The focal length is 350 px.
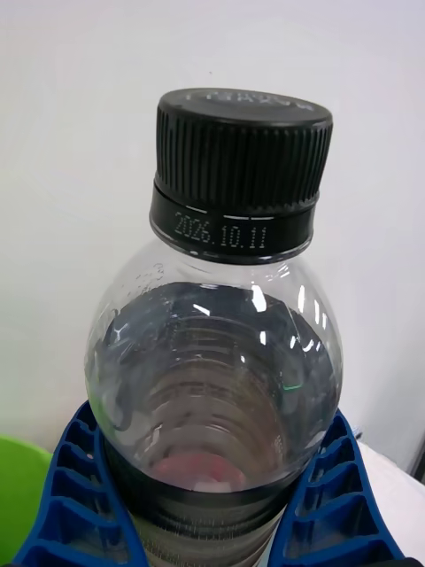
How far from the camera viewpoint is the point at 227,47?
0.301 meters

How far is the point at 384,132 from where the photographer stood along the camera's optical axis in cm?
46.7

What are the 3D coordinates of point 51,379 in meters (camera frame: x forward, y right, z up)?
(0.328, -0.151, -0.089)

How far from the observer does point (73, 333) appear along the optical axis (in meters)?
0.324

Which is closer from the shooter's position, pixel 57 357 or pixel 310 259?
pixel 57 357

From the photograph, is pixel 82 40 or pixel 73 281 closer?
pixel 82 40

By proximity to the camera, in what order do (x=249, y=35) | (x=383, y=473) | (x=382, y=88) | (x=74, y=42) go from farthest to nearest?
(x=383, y=473) → (x=382, y=88) → (x=249, y=35) → (x=74, y=42)

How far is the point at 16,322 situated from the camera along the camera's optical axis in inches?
11.50

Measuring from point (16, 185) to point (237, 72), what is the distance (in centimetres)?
21.6

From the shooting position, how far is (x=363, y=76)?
39.9 centimetres

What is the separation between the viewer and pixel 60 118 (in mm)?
258

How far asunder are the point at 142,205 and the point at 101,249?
5.5cm

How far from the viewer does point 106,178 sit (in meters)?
0.293

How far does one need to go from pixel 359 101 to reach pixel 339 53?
6.8 cm

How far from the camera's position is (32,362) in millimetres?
311

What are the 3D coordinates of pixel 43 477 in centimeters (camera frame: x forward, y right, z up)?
(26.9, -13.1, -15.0)

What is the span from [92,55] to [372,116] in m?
0.349

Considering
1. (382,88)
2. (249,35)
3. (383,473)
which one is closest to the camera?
(249,35)

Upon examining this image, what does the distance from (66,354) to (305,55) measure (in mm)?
376

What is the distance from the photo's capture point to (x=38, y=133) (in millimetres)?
254

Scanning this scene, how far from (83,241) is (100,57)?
142mm

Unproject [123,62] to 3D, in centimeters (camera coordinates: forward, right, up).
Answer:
(26.5, -6.7, 17.1)

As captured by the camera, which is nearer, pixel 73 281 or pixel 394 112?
pixel 73 281
